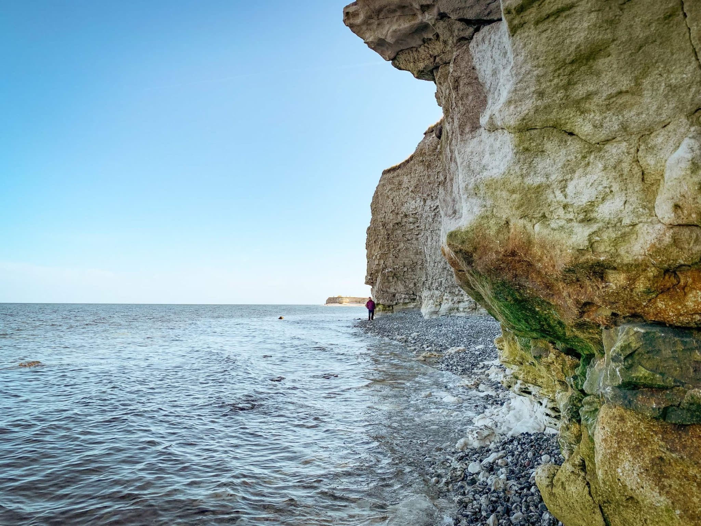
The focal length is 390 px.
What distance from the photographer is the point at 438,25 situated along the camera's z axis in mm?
6523

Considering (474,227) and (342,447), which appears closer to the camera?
(474,227)

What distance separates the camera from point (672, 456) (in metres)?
2.86

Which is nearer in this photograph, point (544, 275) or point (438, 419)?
point (544, 275)

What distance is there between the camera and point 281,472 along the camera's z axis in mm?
6898

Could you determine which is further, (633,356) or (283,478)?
(283,478)

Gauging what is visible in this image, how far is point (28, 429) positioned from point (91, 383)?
203 inches

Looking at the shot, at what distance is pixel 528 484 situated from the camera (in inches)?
215

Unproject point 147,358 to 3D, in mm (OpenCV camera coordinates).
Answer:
(-10516, 4961, 19984)

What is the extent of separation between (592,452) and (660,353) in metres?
1.33

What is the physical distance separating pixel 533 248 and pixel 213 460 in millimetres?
6796

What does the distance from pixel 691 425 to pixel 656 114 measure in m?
2.49

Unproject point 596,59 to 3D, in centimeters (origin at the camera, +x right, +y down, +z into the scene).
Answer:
(227, -188, 356)

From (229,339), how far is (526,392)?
88.9 ft

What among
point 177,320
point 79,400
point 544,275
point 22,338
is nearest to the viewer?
point 544,275

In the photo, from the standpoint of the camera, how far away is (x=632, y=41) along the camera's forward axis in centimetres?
336

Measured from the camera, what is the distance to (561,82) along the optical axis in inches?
149

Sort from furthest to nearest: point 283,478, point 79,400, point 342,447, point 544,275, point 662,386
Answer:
point 79,400 > point 342,447 > point 283,478 > point 544,275 > point 662,386

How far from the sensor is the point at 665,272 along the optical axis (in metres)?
3.20

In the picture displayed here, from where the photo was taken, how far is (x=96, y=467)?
6.95 meters

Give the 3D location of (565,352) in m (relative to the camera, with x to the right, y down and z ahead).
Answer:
(3.00, 1.24, 5.36)

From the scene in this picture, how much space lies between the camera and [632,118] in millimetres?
3395

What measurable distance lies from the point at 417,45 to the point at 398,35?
45 cm
